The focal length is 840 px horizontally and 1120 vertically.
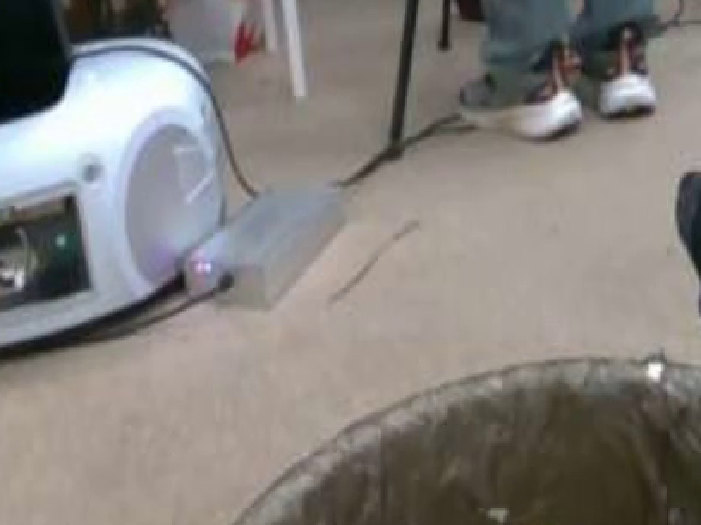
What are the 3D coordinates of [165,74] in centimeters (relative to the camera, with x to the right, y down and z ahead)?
(-24.7, -18.7, 108.6)

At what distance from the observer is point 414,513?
335 mm

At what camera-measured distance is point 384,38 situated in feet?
6.84

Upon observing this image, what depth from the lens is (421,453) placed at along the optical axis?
33.4 cm

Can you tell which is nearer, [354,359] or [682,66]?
[354,359]

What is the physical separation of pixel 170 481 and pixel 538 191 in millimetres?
649

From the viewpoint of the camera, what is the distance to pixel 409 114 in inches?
62.10

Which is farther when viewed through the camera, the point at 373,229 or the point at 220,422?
the point at 373,229

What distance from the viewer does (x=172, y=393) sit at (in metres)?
0.91

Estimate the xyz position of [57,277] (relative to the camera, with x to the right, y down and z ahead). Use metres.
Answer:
(-0.358, 0.015, 0.985)

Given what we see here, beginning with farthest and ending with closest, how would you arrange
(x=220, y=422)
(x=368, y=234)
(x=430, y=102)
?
(x=430, y=102) → (x=368, y=234) → (x=220, y=422)

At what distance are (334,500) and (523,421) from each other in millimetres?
80

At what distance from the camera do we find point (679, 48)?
1.67 m

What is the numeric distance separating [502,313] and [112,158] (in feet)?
1.54

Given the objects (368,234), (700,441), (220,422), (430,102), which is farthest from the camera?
(430,102)

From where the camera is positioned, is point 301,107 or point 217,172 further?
point 301,107

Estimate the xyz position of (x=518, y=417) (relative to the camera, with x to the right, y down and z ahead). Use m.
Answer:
(0.063, 0.045, 0.343)

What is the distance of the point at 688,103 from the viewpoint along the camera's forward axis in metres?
1.43

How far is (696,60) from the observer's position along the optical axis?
159.6 centimetres

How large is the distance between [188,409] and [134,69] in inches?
14.89

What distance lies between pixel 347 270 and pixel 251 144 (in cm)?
52.8

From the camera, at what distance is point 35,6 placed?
1007 millimetres

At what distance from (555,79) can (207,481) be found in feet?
2.69
